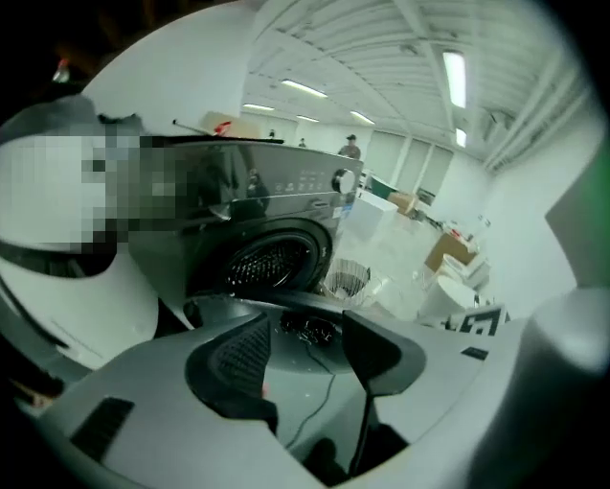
Which is at less depth: pixel x=259, y=232 or pixel x=396, y=256?

Pixel x=259, y=232.

Find the difference in distance from the camera, pixel x=379, y=285 versus pixel x=321, y=205.

About 120.7 centimetres.

100 centimetres: is pixel x=305, y=277 farther than that from the camera? Write 1 for yes and 0 for no.

0

Given pixel x=283, y=235 and pixel x=420, y=185, return the one closer to the camera.

Pixel x=283, y=235.

Estimate the distance that separates pixel x=379, y=285 and pixel x=305, y=277.

About 135.8 centimetres.

Measure pixel x=321, y=205 to pixel x=396, y=256, straight line.

About 230.7 centimetres.

